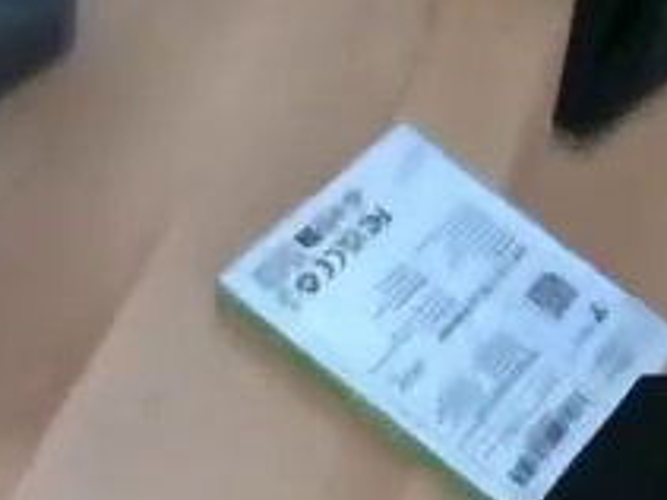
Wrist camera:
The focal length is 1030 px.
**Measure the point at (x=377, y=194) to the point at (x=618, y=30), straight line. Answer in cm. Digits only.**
11.8

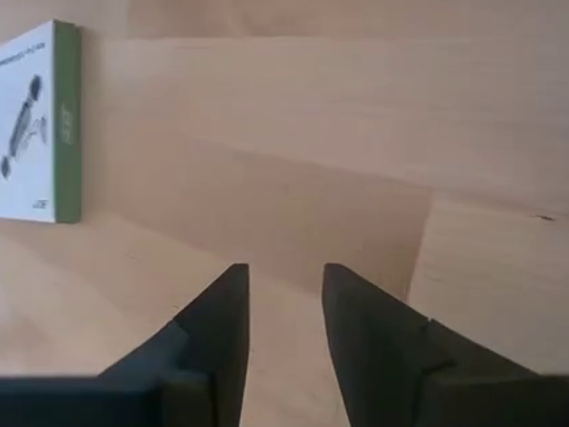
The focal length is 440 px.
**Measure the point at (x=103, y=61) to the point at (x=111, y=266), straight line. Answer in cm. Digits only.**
11.4

